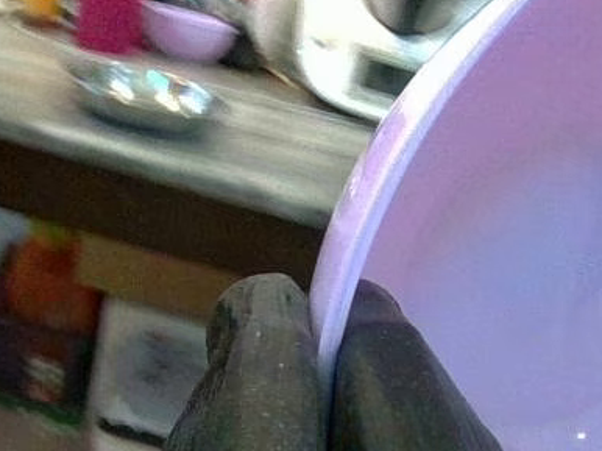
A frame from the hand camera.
1. Could you check which is nearer to the camera, pixel (x=568, y=208) or pixel (x=258, y=434)?
pixel (x=258, y=434)
2. please estimate depth for pixel (x=599, y=206)
Report lengths in millimetres. Number only.
134
3. the camera and pixel (x=309, y=208) less than 1000 millimeters apart? True or false?
True
4. Could you estimate how far pixel (x=390, y=320) is from the camera, in millimetres? Number only.
77
5. How far is pixel (x=418, y=289) from me, looking through this camera, in millimetres? Number only.
123
